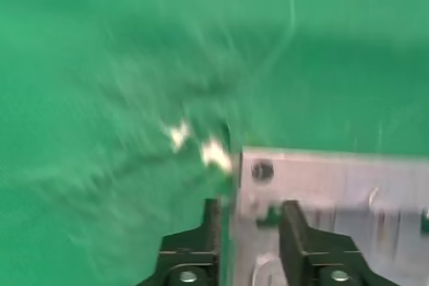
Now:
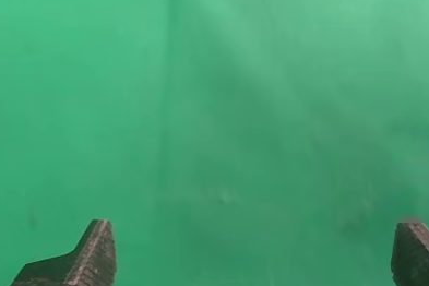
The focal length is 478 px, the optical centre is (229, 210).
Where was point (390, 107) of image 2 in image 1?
out of view
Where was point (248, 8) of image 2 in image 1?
out of view
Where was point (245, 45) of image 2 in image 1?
out of view
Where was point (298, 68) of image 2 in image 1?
out of view
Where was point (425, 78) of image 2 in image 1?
out of view
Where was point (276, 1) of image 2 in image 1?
out of view
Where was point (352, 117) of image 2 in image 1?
out of view
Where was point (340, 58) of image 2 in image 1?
out of view
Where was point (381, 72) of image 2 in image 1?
out of view
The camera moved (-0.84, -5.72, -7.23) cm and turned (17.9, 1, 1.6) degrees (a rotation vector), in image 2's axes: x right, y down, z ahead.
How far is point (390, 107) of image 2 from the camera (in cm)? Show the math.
Same point in image 1: out of view, so can't triangulate
Depth by eye ≈ 34.3 cm
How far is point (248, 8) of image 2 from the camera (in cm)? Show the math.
Same point in image 1: out of view, so can't triangulate
Depth by eye ≈ 35.4 cm
